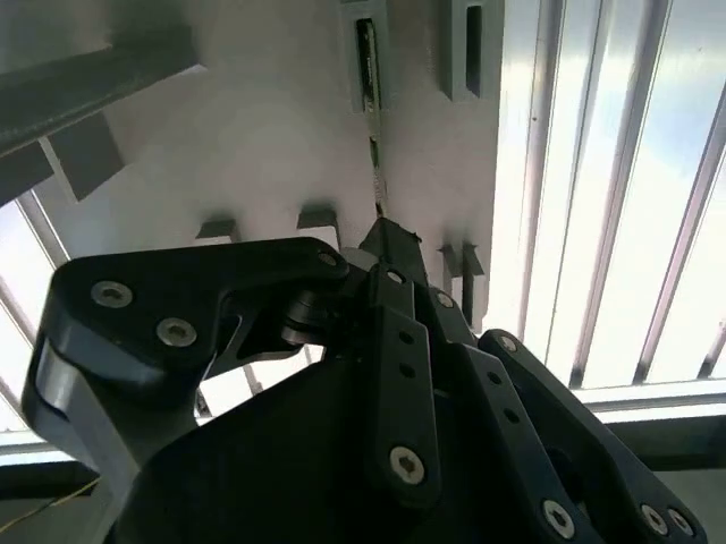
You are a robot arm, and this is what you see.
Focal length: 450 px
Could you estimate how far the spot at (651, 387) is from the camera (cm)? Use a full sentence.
The spot at (651, 387) is at a depth of 28.2 cm.

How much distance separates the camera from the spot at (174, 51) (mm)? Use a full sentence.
The spot at (174, 51) has a depth from the camera of 159 mm.

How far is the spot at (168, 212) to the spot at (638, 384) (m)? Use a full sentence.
The 3D distance between the spot at (168, 212) and the spot at (638, 384) comes to 0.293 m.

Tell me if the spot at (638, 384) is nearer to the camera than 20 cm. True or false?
False

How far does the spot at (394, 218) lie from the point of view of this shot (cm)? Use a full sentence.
In this image, the depth of the spot at (394, 218) is roughly 20.9 cm.

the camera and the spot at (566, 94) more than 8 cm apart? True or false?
True

